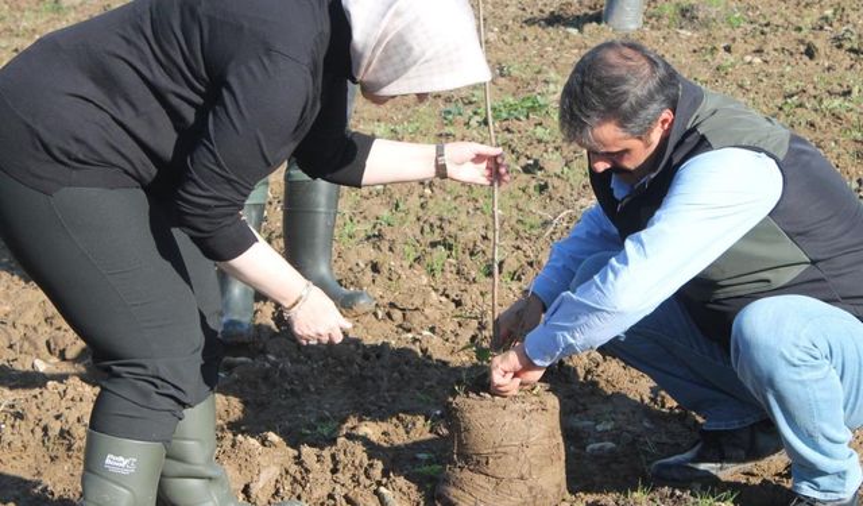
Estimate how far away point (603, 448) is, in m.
3.990
